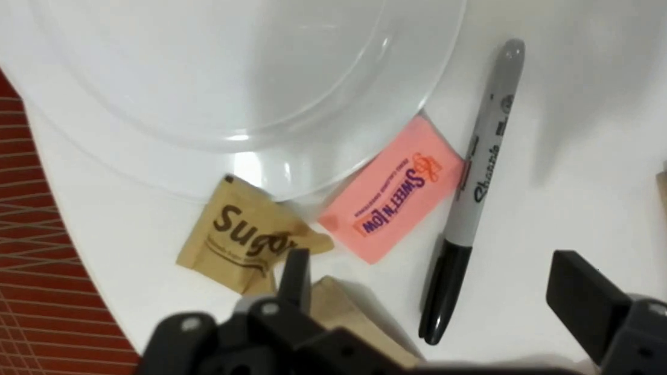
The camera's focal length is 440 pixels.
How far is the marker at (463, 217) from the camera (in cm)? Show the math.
Physical size ≈ 13.4 cm
Endpoints: (428, 344), (514, 38)
Size in pixels = sqrt((514 - 428)^2 + (344 - 38)^2) = 318 px
Depth = focal length * physical size / size in pixels = 440 * 13.4 / 318 = 18.5 cm
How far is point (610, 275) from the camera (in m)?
0.209
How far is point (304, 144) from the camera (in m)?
0.177
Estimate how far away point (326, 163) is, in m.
0.180
